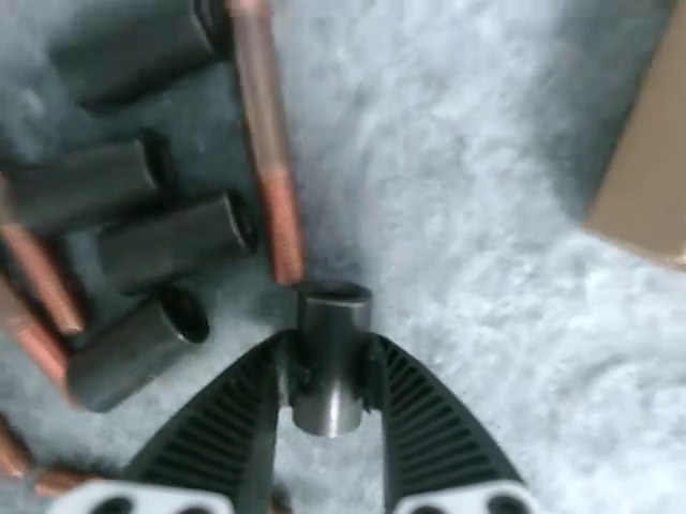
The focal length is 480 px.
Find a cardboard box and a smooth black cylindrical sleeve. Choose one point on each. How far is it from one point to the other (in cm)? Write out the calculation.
Cardboard box: at (639, 209), depth ~ 9.7 cm
Smooth black cylindrical sleeve: at (142, 345), depth ~ 11.6 cm
Offset in the image plane ~ 11.2 cm
Depth offset = 11.6 - 9.7 = 1.9 cm
Straight-line distance = sqrt(offset in the image plane**2 + depth offset**2) = sqrt(11.2**2 + 1.9**2) = 11.4 cm
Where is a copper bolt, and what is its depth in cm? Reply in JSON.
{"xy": [15, 455], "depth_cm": 13.5}
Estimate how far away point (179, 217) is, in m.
0.110
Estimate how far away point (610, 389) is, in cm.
12.8
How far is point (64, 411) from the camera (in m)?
0.136
